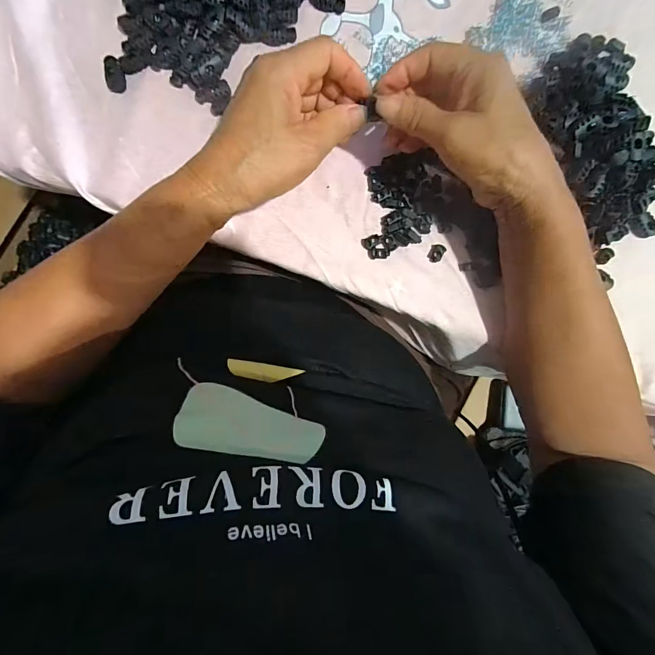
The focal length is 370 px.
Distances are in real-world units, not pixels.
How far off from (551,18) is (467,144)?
0.207 metres

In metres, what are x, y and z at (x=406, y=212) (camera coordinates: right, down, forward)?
(0.069, -0.099, 0.311)

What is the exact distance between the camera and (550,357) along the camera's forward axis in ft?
0.887

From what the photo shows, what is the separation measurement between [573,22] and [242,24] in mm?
290

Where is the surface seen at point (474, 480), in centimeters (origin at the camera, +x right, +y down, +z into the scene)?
(10.0, 10.3, 25.2)

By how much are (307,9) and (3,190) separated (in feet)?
2.362

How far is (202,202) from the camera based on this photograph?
0.235m

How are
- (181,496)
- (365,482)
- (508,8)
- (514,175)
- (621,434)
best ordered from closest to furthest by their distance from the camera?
(181,496) < (365,482) < (514,175) < (621,434) < (508,8)

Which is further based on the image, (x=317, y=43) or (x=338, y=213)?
(x=338, y=213)

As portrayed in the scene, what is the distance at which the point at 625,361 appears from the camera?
26.2cm

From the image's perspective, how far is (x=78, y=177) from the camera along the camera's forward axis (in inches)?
12.75

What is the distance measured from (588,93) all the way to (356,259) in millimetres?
237

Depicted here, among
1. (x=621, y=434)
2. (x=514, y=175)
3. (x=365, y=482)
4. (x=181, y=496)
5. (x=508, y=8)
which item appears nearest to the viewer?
(x=181, y=496)

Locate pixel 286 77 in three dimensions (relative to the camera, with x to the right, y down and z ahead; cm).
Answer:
(-2.4, -15.3, 22.0)

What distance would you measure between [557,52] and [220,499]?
0.426m

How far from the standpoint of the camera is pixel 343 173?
0.318m

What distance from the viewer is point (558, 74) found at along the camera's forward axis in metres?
0.299

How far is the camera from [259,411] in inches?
8.55

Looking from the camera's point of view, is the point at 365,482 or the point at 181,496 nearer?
the point at 181,496

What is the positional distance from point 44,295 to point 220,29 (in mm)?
251

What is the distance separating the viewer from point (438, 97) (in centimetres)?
26.5

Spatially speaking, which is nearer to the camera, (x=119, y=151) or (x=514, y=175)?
(x=514, y=175)

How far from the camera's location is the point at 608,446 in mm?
262
